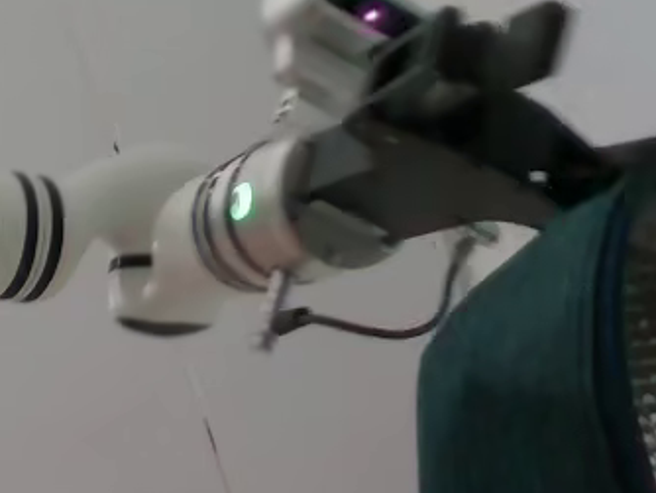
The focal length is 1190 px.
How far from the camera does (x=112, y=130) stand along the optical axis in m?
1.369

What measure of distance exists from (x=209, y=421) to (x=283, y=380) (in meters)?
0.100

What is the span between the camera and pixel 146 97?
136.8cm

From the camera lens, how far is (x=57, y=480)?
1.405 meters

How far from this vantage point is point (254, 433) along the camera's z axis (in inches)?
55.68

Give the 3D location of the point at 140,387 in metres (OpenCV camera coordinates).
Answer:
(-0.220, 0.165, 1.402)

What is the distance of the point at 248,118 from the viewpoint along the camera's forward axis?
1.376m

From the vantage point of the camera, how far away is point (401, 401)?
1416 millimetres

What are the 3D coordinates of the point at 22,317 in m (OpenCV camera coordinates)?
(-0.354, 0.082, 1.386)

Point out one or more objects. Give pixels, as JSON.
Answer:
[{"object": "bag", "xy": [525, 462]}]

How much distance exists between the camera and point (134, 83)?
136.5cm

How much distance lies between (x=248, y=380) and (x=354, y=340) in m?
0.133

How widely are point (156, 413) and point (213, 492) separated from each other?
0.376ft

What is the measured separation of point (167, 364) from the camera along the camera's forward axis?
1401mm

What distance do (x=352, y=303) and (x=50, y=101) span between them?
422 mm
